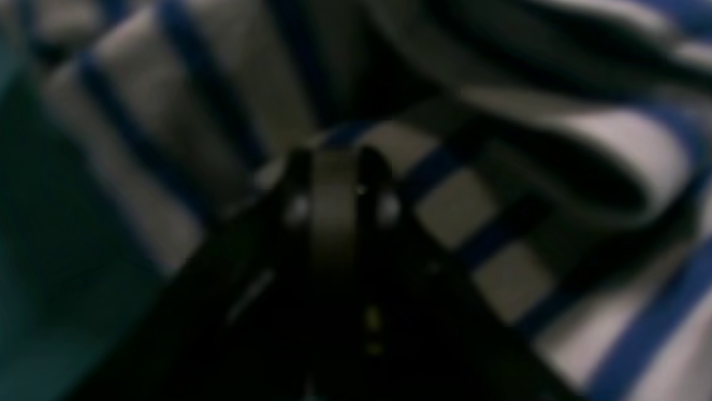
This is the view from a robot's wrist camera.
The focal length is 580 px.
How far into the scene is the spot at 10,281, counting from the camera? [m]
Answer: Around 0.139 m.
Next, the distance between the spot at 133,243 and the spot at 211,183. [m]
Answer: Around 0.032 m.
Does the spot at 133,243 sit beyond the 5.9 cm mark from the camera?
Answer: Yes.
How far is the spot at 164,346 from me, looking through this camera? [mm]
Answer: Around 71 mm.
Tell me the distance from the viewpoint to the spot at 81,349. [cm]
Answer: Around 14.0 cm.
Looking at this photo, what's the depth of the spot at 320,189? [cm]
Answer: Around 10.3 cm.
